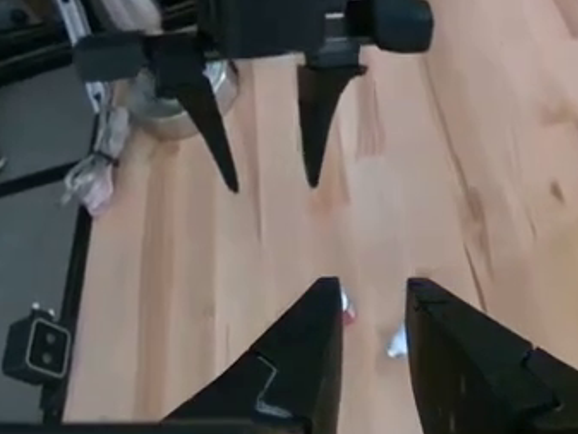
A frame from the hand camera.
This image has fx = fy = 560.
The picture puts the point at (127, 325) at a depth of 52 cm.
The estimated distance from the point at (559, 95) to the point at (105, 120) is 47 cm.
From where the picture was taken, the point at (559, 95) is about 50 cm away.
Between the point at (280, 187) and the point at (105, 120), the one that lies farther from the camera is the point at (105, 120).
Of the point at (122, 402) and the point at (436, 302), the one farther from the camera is the point at (122, 402).
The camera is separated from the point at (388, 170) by 51 cm.
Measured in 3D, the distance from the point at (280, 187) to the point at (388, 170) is 11 cm.
